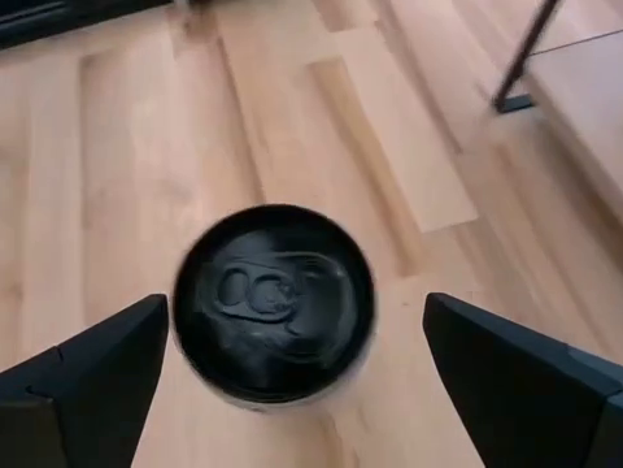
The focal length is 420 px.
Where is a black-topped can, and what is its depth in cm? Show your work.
Pixel: (274, 287)
Edges: (273, 206), (273, 408)
Apparent span = 408 - 206 = 202 px
Real span ≈ 5.6 cm
Depth = focal length * real span / apparent span = 420 * 5.6 / 202 = 11.6 cm
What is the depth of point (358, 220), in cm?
28.9
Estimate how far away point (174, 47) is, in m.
0.390
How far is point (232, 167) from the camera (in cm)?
32.3
